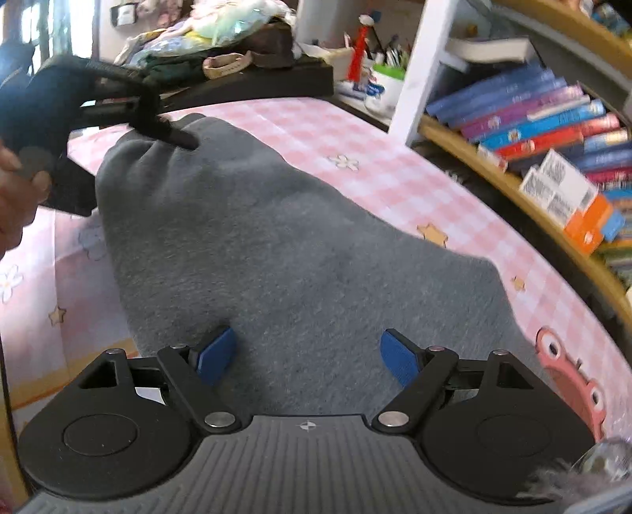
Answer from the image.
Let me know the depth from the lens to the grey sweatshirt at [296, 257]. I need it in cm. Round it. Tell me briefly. The depth of the grey sweatshirt at [296, 257] is 18 cm.
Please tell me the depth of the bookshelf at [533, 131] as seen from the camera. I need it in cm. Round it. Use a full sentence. The range from the camera to the bookshelf at [533, 131] is 31 cm.
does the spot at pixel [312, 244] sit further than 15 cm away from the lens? yes
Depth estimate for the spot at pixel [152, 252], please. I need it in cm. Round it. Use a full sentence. The spot at pixel [152, 252] is at a depth of 16 cm.
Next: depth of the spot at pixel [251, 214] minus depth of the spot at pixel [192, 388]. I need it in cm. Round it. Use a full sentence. Subtracting the depth of the spot at pixel [192, 388] from that of the spot at pixel [251, 214] gives 13 cm.
